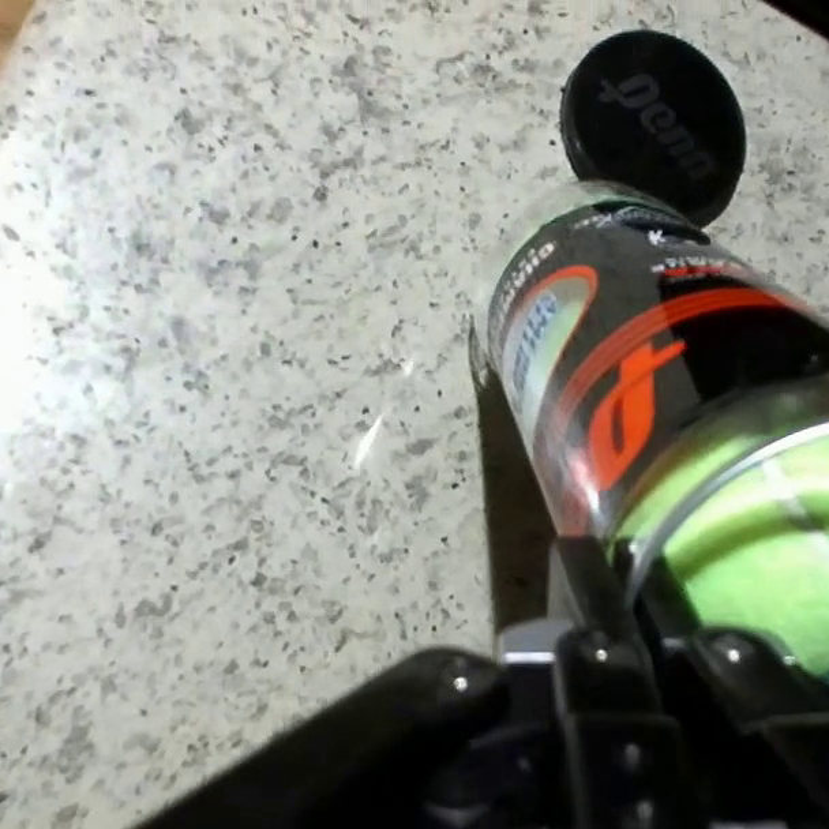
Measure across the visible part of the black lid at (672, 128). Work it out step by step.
Physical size: about 7.7 cm
Opposite edges: (568, 81), (744, 161)
Size in the image = sqrt((744 - 568)^2 + (161 - 81)^2) = 193 px
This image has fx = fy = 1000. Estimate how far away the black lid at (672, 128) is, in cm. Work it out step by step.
Depth = focal length * physical size / size in the image = 1000 * 7.7 / 193 = 39.9 cm
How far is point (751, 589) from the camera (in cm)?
16.3
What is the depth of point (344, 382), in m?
0.336
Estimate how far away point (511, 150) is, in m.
0.370
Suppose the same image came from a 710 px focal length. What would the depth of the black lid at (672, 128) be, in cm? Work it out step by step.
Depth = focal length * physical size / size in the image = 710 * 7.7 / 193 = 28.3 cm
